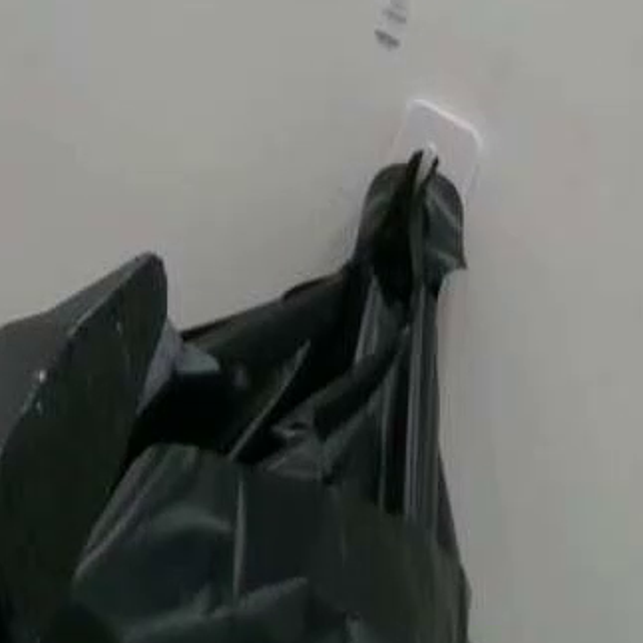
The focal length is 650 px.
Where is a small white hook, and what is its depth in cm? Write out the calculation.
Position in the image: (444, 144)
Edges: (400, 128), (476, 167)
Size in pixels = sqrt((476 - 400)^2 + (167 - 128)^2) = 85 px
True size: about 5.1 cm
Depth = focal length * true size / size in pixels = 650 * 5.1 / 85 = 39.0 cm
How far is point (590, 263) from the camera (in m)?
0.39
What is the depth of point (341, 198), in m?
0.40
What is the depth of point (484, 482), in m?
0.38
